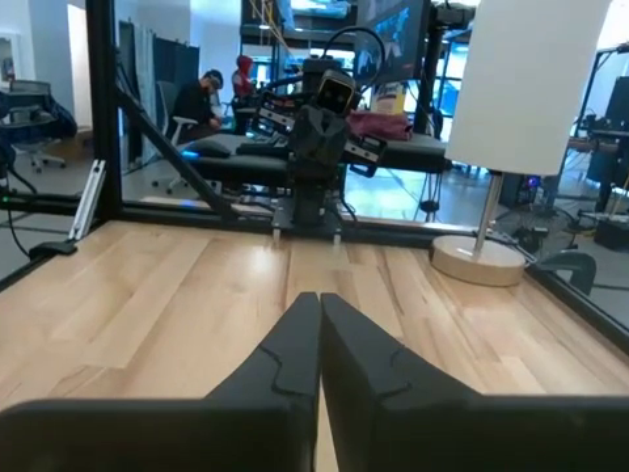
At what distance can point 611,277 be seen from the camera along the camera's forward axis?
10.263 feet

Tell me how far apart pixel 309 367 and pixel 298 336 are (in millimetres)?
12

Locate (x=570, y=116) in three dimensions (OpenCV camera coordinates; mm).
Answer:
(333, -157, 582)

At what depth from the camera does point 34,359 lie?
1.190ft

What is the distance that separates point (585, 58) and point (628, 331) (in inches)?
13.12

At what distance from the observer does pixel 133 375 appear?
0.36 metres

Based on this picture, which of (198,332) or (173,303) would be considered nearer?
(198,332)

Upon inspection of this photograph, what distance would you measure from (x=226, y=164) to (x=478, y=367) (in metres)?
0.79

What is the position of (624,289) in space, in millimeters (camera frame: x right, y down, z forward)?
(2031, 350, 2951)

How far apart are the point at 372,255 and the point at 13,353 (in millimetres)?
515

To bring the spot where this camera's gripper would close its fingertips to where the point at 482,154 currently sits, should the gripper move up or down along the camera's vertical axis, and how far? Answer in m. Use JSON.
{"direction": "up", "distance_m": 0.133}

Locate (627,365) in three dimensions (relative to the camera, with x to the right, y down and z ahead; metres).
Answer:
(0.333, 0.138, 0.479)

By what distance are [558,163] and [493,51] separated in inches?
6.91

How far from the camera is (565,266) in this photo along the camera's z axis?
0.69m

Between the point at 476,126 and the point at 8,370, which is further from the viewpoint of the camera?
the point at 476,126

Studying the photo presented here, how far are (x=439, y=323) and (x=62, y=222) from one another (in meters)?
0.64

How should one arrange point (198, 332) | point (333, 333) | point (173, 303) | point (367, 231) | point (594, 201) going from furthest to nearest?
point (594, 201) > point (367, 231) > point (173, 303) > point (198, 332) > point (333, 333)

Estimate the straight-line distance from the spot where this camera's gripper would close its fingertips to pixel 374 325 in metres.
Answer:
0.03

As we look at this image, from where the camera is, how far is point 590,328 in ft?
1.81

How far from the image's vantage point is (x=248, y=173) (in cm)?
105.2

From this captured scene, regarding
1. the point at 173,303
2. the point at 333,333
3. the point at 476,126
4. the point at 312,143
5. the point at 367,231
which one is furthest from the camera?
the point at 367,231

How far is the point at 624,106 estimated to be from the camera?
3.99m

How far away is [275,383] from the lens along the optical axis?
0.06m

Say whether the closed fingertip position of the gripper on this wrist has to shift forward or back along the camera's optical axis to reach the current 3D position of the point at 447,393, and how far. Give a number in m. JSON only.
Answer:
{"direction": "back", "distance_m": 0.048}

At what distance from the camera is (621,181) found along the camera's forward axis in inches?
158.17

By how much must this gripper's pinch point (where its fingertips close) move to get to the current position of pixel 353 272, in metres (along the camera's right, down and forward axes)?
(0.054, 0.035, 0.531)
